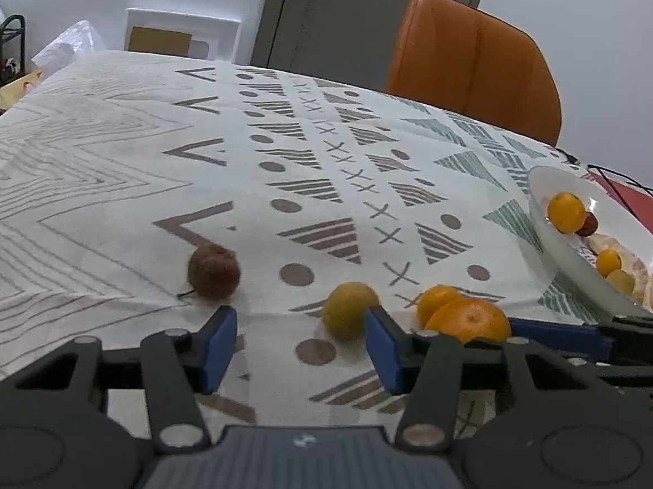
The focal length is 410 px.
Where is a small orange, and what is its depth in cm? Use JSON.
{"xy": [436, 295], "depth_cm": 19.7}
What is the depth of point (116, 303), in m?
0.162
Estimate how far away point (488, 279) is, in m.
0.248
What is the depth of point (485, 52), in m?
0.763
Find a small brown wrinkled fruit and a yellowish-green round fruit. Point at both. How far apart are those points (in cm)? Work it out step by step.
Small brown wrinkled fruit: at (214, 270), depth: about 17.5 cm
Yellowish-green round fruit: at (343, 310), depth: about 18.0 cm
Offset across the image: about 5.9 cm
Depth offset = 18.0 - 17.5 = 0.5 cm
Straight-line distance = sqrt(offset across the image^2 + depth offset^2) = sqrt(5.9^2 + 0.5^2) = 5.9 cm
